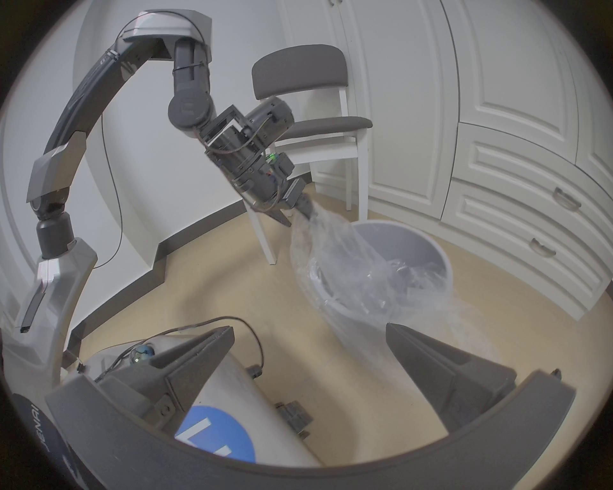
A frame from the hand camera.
Between pixel (264, 364) and pixel (261, 255), how far is it (millimeters)? Just the number.
Answer: 439
i need the depth for pixel (446, 195)
I need it in millimeters. Just the number.
Answer: 471
Pick the nearer of pixel (380, 245) and pixel (328, 98).
Answer: pixel (380, 245)
Depth estimate for pixel (264, 364), please. I need it in millimeters. Just the number.
Answer: 351
